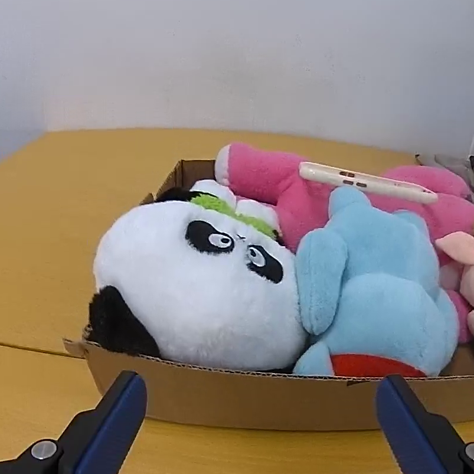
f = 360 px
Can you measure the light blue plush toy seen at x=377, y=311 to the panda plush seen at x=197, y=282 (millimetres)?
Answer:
127 millimetres
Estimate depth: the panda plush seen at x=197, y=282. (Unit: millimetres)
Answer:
209 millimetres
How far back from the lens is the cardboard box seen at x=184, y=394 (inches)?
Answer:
9 inches
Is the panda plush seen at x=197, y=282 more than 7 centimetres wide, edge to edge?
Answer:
yes
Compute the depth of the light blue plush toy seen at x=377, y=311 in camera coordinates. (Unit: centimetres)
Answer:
25 centimetres
